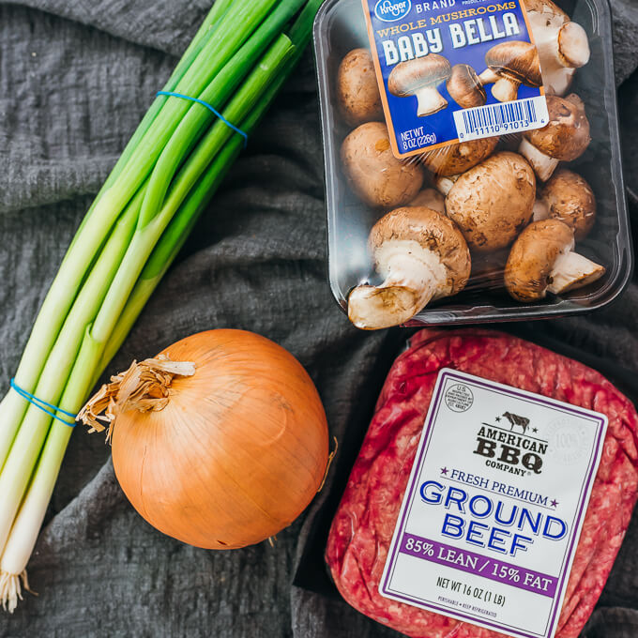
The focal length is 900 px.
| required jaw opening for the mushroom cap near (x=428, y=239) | 3.7 cm |
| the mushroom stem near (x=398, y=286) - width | 2.6 cm |
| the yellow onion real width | 8.8 cm |
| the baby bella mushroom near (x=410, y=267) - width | 3.6 cm |
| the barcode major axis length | 3.4 cm |
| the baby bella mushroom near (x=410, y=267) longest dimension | 5.1 cm |
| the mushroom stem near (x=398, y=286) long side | 3.9 cm |
